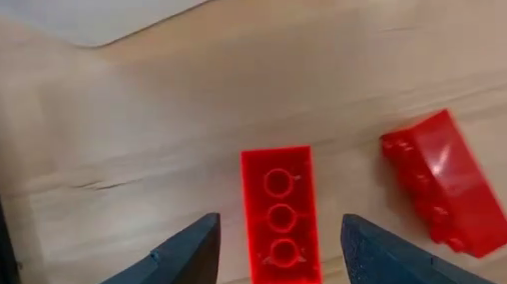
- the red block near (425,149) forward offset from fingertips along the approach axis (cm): 3.5
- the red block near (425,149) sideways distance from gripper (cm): 6.1 right
